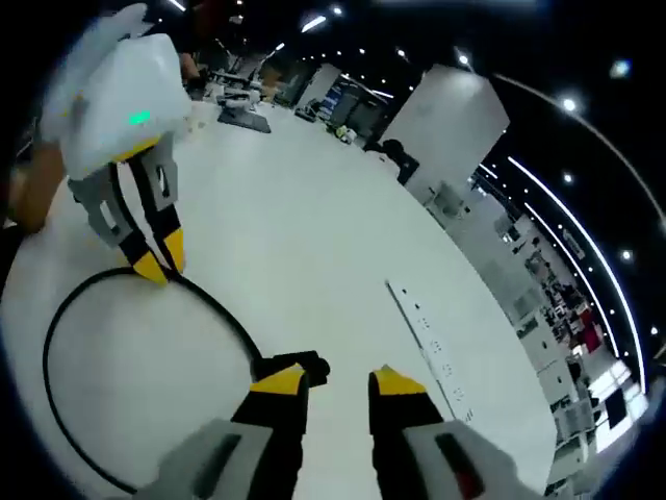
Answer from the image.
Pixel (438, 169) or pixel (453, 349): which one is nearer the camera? pixel (453, 349)
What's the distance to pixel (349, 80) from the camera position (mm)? 4052 millimeters
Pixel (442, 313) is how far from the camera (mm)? 371 millimeters
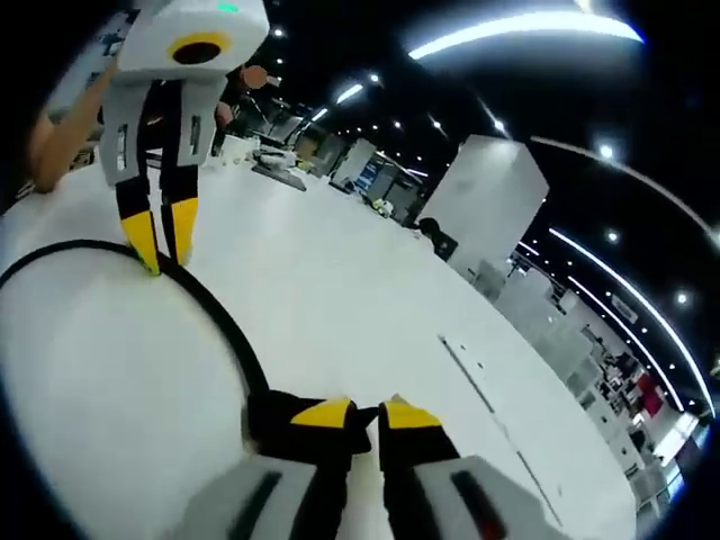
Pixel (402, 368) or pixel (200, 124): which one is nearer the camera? pixel (200, 124)
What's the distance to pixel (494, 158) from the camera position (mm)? 2459 millimeters
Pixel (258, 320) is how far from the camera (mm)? 148 millimeters
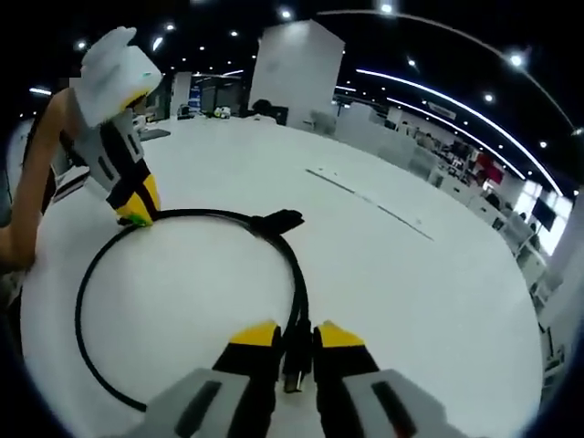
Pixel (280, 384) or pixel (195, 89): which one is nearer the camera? pixel (280, 384)
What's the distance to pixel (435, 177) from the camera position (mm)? 1692 millimeters
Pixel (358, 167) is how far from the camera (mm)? 525 millimeters
